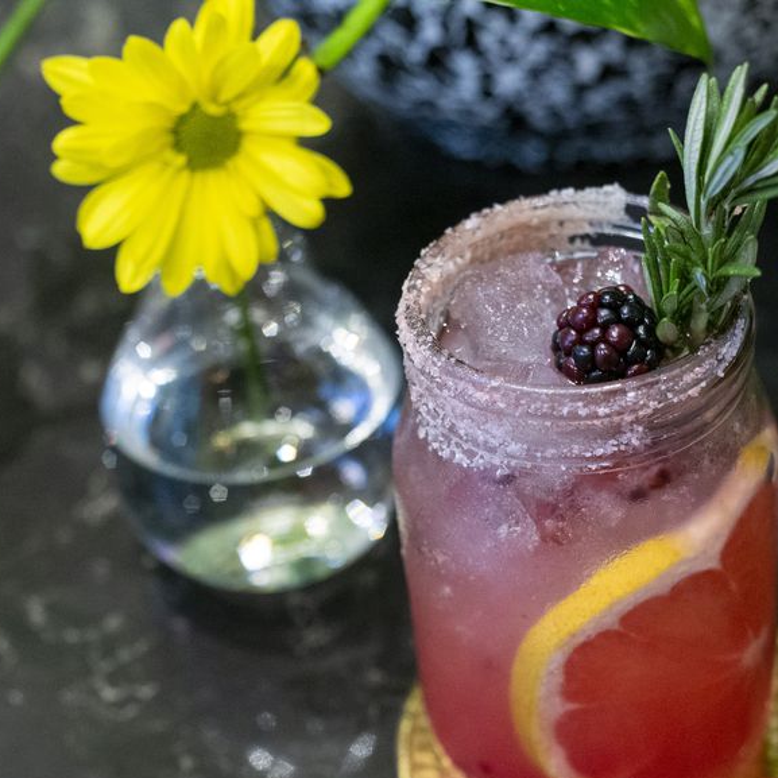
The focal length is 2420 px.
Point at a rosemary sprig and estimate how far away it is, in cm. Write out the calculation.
Position in the image: (717, 206)
Opposite edges: (672, 352), (747, 66)
Size in pixels = √((747 - 672)² + (352 - 66)²) = 296 px
Actual size ≈ 5.9 cm
Distance from the camera = focal length · actual size / size in pixels = 2420 · 5.9 / 296 = 48.2 cm
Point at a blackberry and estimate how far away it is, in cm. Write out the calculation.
Position in the image: (606, 337)
Opposite edges: (553, 353), (655, 321)
Size in pixels = √((655 - 553)² + (353 - 321)²) = 107 px
Actual size ≈ 2.2 cm
Distance from the camera = focal length · actual size / size in pixels = 2420 · 2.2 / 107 = 49.8 cm
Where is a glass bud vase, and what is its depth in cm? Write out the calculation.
Position in the image: (255, 428)
Opposite edges: (252, 589), (287, 242)
Size in pixels = √((287 - 252)² + (589 - 242)²) = 349 px
Actual size ≈ 9.0 cm
Distance from the camera = focal length · actual size / size in pixels = 2420 · 9.0 / 349 = 62.4 cm
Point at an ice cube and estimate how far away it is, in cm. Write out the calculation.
Position in the image: (506, 317)
Opposite edges: (483, 371), (535, 254)
Size in pixels = √((535 - 483)² + (371 - 254)²) = 128 px
Actual size ≈ 2.8 cm
Distance from the camera = focal length · actual size / size in pixels = 2420 · 2.8 / 128 = 52.9 cm
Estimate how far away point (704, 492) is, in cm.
50.4
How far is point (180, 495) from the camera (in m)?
0.615
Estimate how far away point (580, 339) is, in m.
0.489
